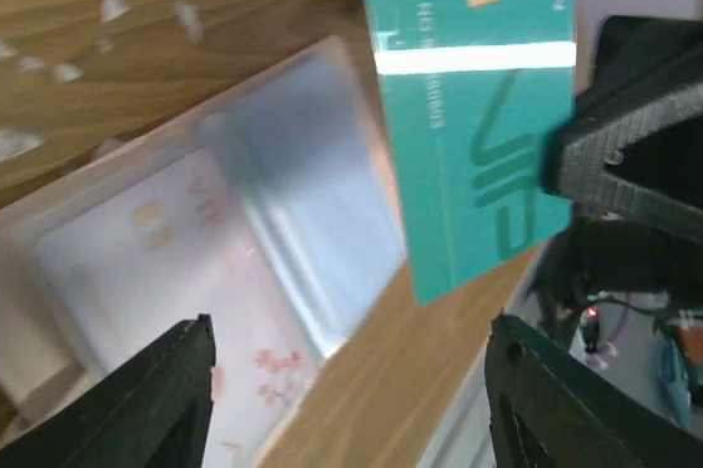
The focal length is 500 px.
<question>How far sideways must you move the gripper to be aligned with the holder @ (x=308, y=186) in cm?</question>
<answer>left: 1.4 centimetres</answer>
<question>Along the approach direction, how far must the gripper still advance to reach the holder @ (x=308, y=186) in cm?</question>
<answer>9.7 centimetres</answer>
